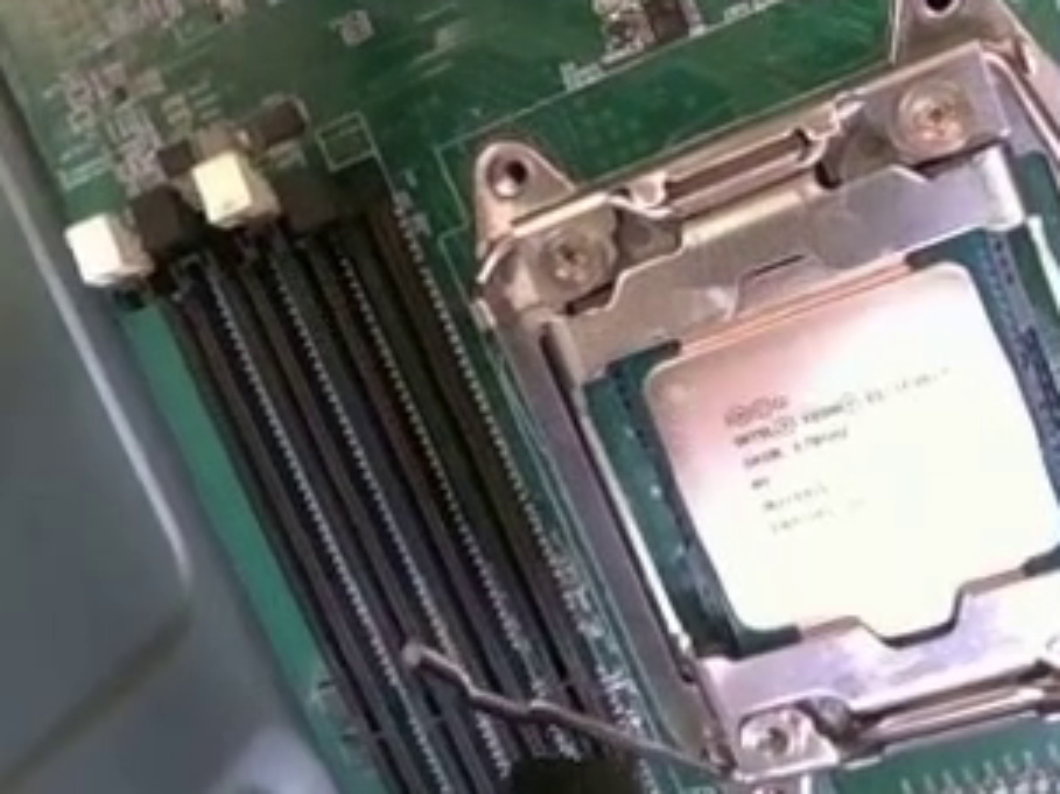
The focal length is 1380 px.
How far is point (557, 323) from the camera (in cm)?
17.7
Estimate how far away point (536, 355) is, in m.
0.181
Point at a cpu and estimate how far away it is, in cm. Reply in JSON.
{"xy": [858, 445], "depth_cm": 17.0}
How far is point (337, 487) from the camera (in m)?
0.197
